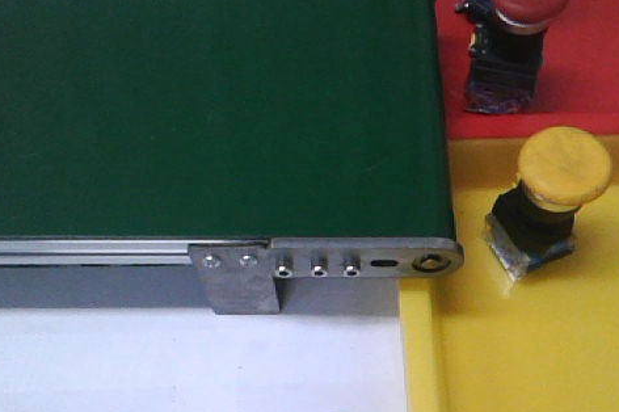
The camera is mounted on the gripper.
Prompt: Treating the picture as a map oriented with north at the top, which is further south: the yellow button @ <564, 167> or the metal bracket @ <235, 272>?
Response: The metal bracket

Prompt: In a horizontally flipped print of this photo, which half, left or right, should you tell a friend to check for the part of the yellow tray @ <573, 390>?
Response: Left

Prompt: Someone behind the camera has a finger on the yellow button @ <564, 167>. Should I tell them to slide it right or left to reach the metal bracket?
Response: Left

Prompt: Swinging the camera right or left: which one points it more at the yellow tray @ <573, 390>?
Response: Right

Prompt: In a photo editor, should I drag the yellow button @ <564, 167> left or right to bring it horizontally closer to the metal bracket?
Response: Left

